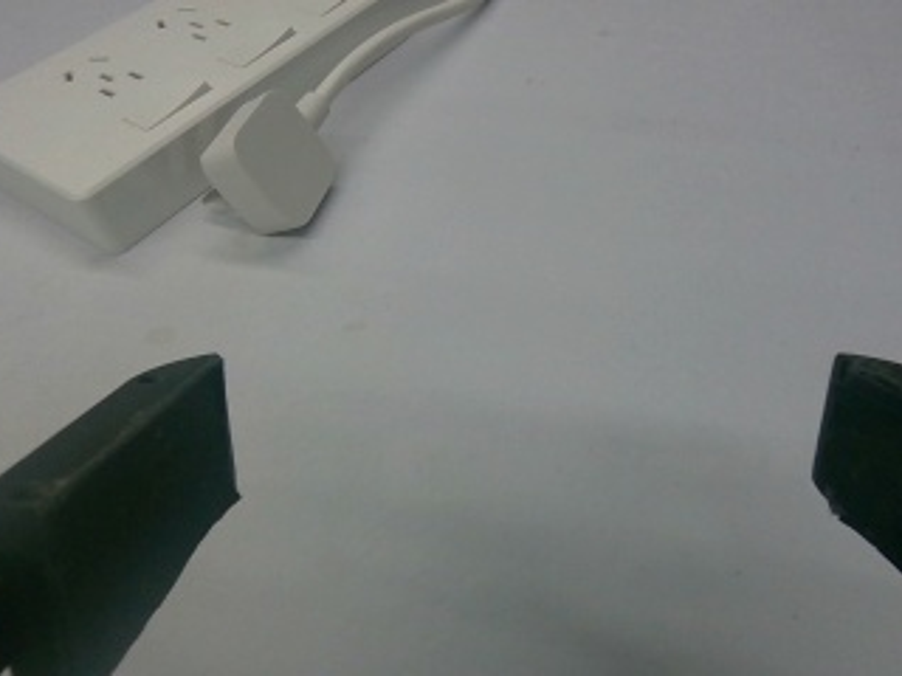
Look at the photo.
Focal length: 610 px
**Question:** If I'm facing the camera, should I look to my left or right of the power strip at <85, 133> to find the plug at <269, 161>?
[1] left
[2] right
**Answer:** [1]

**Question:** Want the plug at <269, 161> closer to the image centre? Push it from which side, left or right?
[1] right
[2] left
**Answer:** [2]

